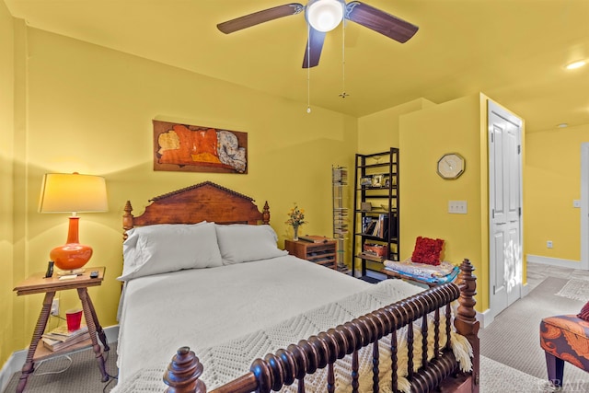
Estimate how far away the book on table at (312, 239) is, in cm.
332.7
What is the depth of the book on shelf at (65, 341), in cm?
186.7
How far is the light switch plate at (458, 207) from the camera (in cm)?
281.6
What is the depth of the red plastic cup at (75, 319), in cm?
200.2
